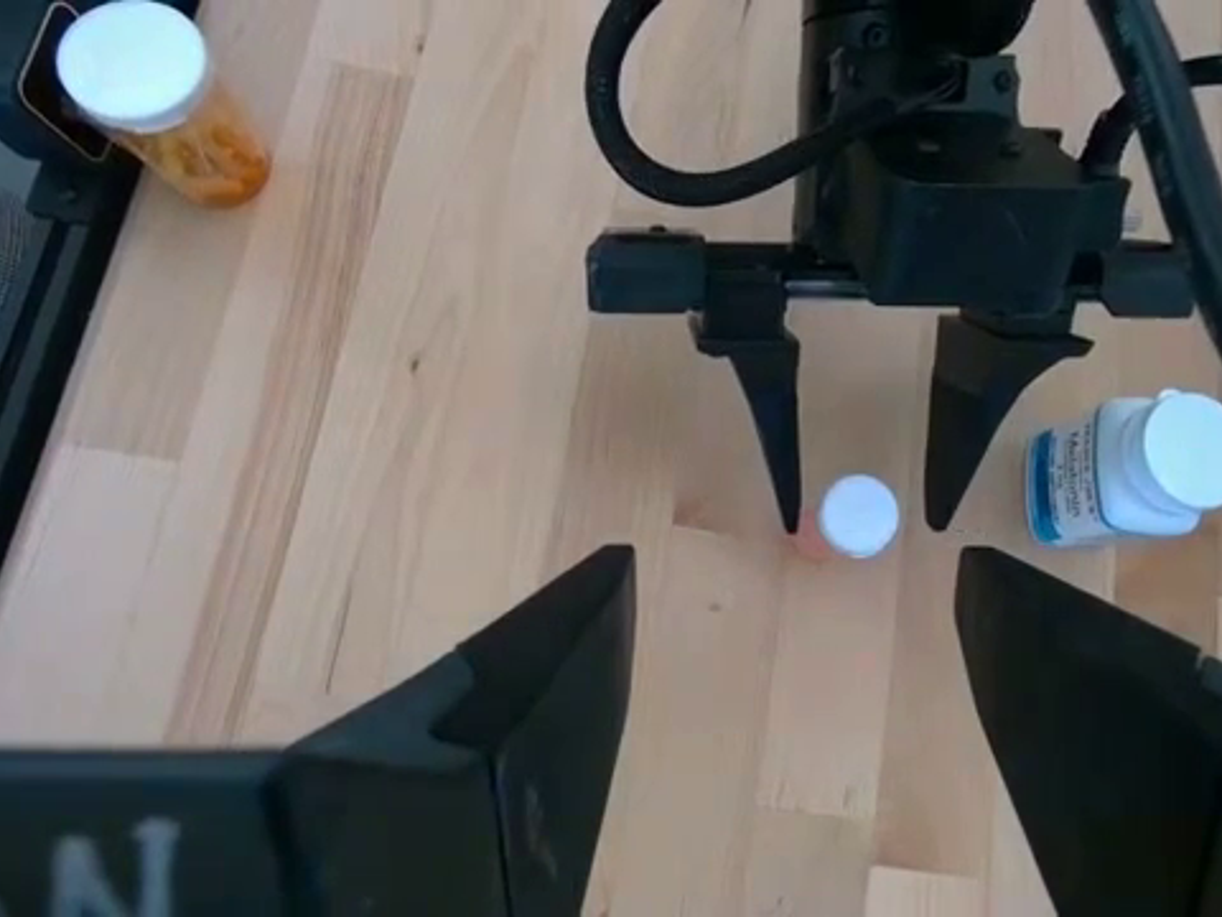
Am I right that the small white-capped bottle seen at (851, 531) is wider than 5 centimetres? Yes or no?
no

